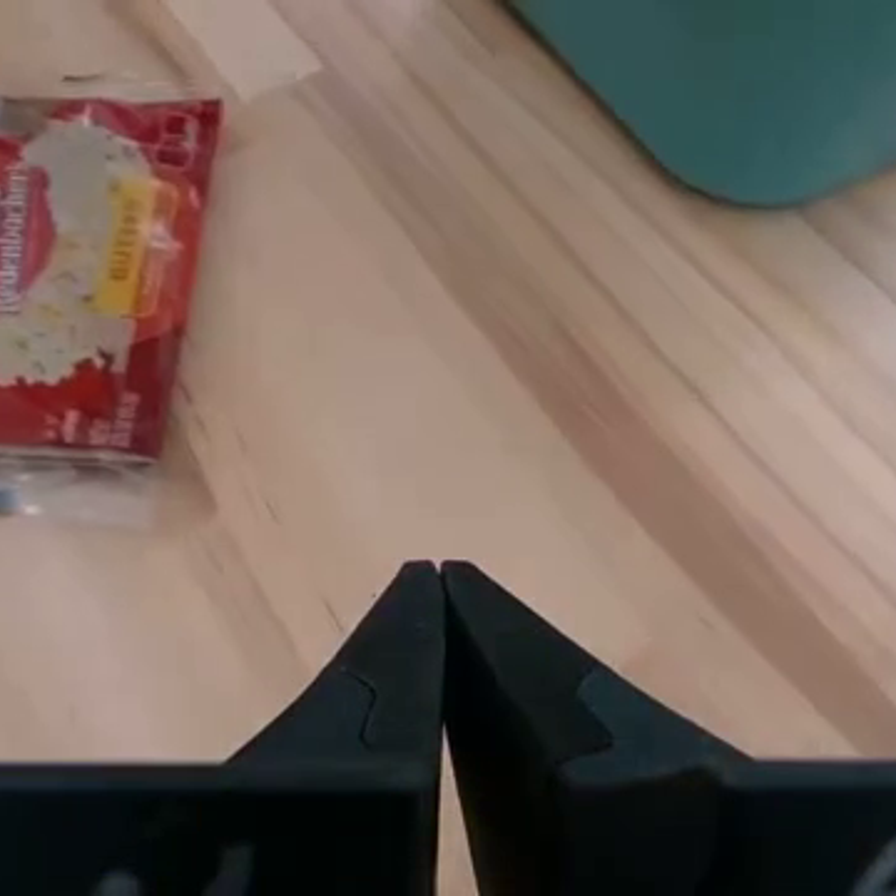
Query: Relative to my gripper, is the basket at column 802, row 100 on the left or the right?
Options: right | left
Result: right
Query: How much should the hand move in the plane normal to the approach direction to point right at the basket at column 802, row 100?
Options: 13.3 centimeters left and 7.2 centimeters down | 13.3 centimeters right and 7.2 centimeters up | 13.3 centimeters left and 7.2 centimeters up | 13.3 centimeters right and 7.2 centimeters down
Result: 13.3 centimeters right and 7.2 centimeters up
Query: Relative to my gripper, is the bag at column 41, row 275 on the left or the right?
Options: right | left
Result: left
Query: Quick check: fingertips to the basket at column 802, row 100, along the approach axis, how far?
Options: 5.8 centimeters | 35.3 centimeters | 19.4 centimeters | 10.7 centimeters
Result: 19.4 centimeters
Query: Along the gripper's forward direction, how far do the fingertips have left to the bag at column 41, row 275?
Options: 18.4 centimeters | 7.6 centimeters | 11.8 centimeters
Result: 18.4 centimeters
